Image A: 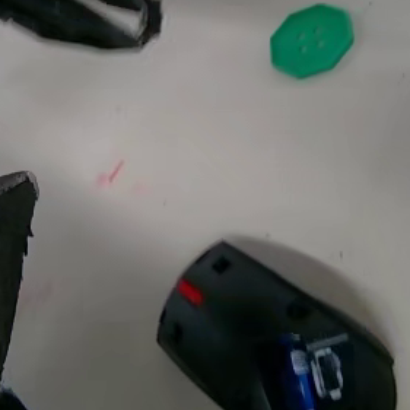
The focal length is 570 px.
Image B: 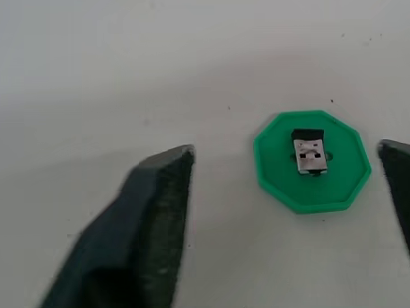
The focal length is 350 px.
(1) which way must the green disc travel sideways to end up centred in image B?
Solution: left
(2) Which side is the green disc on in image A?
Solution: right
